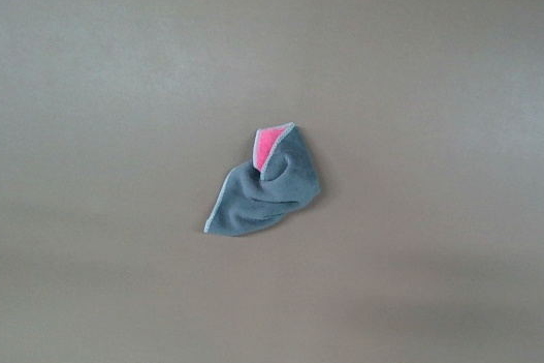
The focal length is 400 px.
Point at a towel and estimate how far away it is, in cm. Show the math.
Position in the image: (277, 183)
Opposite edges: (218, 197), (311, 158)
Size in the image = sqrt((311 - 218)^2 + (197 - 158)^2) = 101 px
True size ≈ 14.5 cm
Distance from the camera = focal length * true size / size in the image = 400 * 14.5 / 101 = 57.4 cm
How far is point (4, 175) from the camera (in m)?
0.585
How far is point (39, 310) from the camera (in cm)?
63.0
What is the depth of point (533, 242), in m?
0.596
